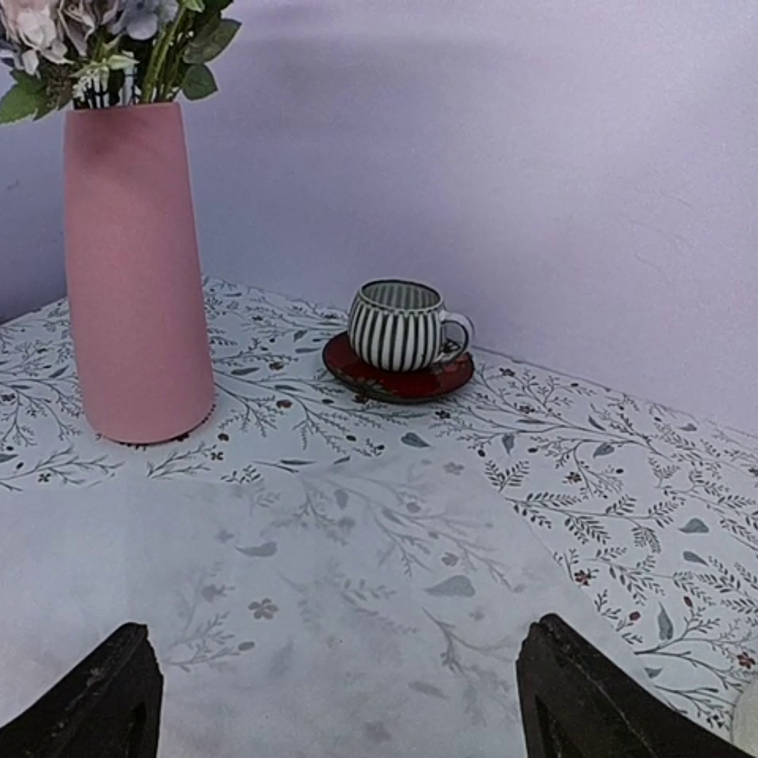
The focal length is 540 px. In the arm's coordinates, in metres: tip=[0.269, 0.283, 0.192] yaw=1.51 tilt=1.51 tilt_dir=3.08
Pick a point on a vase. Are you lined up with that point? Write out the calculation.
Vase: at (138, 319)
Spot straight below the gripper: below the picture
Offset right in the picture ≈ -0.143 m
Offset up in the picture ≈ 0.299 m
Picture right, in the arm's axes = (cos(yaw), sin(yaw)) = (cos(1.51), sin(1.51)) = (0.061, 0.998)
Picture up, in the arm's axes = (-sin(yaw), cos(yaw)) = (-0.998, 0.061)
Move = offset right * picture right + offset up * picture up = -0.143 * (0.061, 0.998) + 0.299 * (-0.998, 0.061) = (-0.307, -0.124) m
Goal = tip + move = (0.269, 0.283) + (-0.307, -0.124) = (-0.038, 0.159) m
Distance to move = sqrt((-0.307)^2 + (-0.124)^2) = 0.331 m
Lined up (within 0.02 m)? 0.331 >= 0.02, so no
